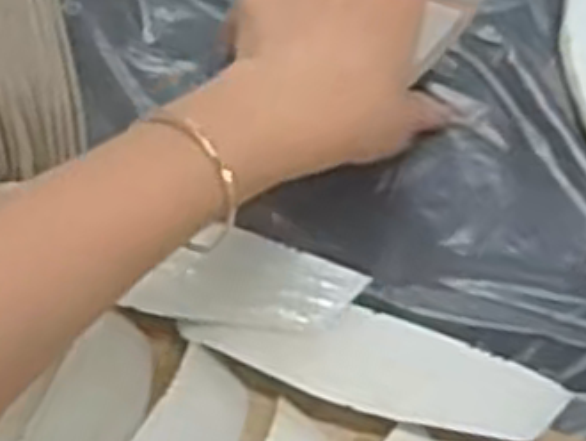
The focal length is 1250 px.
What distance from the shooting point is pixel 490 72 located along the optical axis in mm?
567

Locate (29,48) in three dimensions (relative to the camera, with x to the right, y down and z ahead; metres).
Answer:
(-0.108, -0.070, 0.511)

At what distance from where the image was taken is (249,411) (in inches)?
18.95

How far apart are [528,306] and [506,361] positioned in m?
0.029

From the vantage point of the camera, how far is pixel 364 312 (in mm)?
504

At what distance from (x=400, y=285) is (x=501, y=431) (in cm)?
7.2

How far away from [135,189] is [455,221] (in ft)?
0.622

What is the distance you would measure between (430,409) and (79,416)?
0.137 meters

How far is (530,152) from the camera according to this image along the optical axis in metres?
0.553

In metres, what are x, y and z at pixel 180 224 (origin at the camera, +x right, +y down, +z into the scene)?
(-0.036, 0.001, 0.403)

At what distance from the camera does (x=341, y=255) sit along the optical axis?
515mm

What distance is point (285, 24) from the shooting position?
0.467 meters

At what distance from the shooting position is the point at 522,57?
1.870 feet

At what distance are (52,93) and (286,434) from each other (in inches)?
6.66

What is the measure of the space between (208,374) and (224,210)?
0.297 feet

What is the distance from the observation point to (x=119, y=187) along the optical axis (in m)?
0.384

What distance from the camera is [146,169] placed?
391 mm

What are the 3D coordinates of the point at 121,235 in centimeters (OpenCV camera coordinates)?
(-5.3, 0.5, 38.3)
